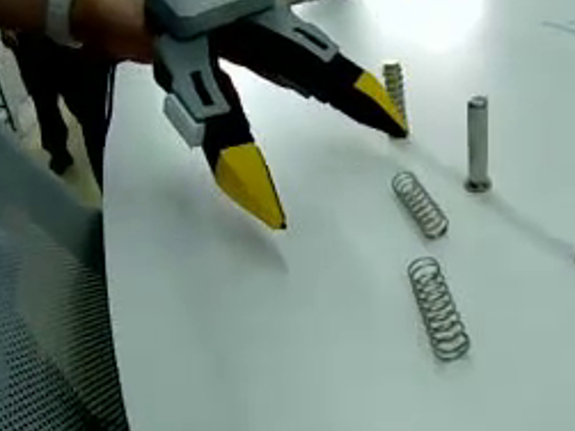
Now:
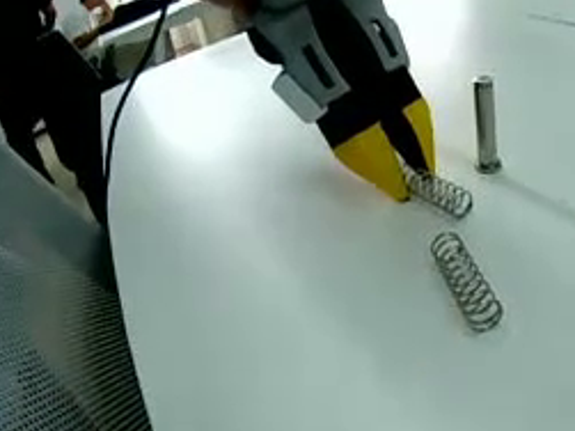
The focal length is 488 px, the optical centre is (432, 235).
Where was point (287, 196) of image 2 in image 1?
hidden
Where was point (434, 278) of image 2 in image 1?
[408, 300]
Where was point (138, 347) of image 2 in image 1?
[121, 343]
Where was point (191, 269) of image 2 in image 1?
[177, 267]
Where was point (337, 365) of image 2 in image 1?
[306, 381]
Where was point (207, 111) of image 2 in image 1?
hidden
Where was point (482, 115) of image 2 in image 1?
[473, 136]
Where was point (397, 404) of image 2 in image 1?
[358, 426]
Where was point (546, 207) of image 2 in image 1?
[531, 234]
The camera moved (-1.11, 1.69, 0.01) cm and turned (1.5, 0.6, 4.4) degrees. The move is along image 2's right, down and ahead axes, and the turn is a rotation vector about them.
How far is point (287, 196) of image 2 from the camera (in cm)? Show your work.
Match in image 1: hidden, so can't triangulate
Estimated depth ≈ 29.6 cm
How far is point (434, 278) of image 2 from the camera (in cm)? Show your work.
Match in image 1: (408, 300)
Lens distortion: small
With the camera's turn undone = (408, 300) rotated by (-1.5, -0.6, -4.4) degrees = (408, 315)
Disparity in y = 315 − 278 = 37 px
Pixels from centre = 315 − 235 = 80 px
Depth = (focal length × move down − pixels from centre × move ahead) ÷ disparity = (488 × 1.69 − 80 × 0.01) ÷ 37 = (824.72 − 0.8) ÷ 37 = 823.92 ÷ 37 = 22.3 cm
